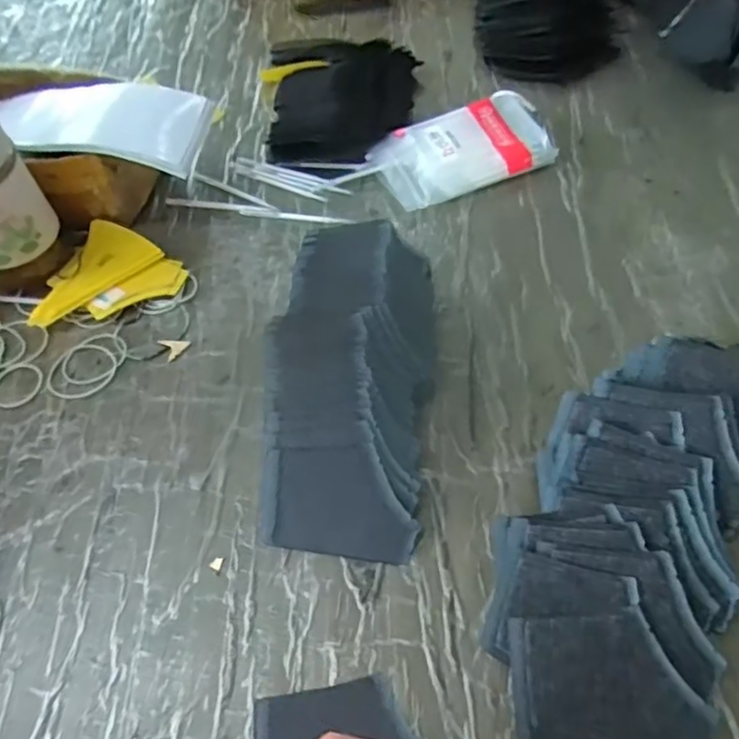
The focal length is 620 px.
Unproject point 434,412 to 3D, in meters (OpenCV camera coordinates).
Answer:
(0.049, 0.033, 0.470)

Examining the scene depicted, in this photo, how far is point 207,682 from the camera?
1.218 feet

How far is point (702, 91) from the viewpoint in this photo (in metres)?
0.657

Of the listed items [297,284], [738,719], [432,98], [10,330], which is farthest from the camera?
[432,98]

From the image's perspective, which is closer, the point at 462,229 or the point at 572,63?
the point at 462,229

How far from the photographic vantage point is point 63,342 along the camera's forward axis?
529 mm

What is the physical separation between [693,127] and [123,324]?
0.582 meters

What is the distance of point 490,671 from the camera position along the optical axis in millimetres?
364

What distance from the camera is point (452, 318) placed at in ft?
1.700

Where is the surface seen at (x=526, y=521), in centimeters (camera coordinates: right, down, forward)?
(10.0, 9.7, 39.7)

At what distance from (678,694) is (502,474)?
0.161 meters

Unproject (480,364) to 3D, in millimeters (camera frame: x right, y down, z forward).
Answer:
(88, -4, 492)

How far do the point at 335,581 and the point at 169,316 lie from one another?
0.274 metres

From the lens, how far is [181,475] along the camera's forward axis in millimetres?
452

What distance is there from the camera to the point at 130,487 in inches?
17.69

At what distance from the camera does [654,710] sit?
1.114ft

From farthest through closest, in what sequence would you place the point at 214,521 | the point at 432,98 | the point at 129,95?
the point at 432,98
the point at 129,95
the point at 214,521

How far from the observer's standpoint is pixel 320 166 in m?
0.641

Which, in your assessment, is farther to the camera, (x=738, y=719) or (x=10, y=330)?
(x=10, y=330)

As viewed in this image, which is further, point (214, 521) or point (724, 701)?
point (214, 521)

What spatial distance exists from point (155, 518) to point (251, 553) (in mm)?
75

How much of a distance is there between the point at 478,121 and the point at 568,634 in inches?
18.86

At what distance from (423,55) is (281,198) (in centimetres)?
28.8
